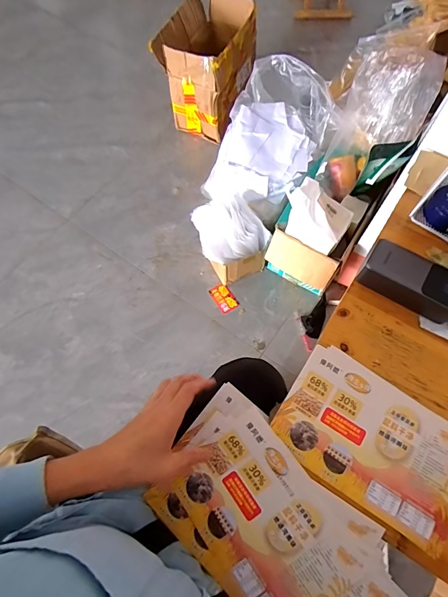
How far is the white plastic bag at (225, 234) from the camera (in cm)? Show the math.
Endpoints: (203, 255), (269, 231)
True span: about 19.2 cm
Span in pixels = sqrt((269 - 203)^2 + (255 - 231)^2) = 70 px
Focal length: about 350 px
Distance from the camera = focal length * true span / span in pixels = 350 * 19.2 / 70 = 96.0 cm
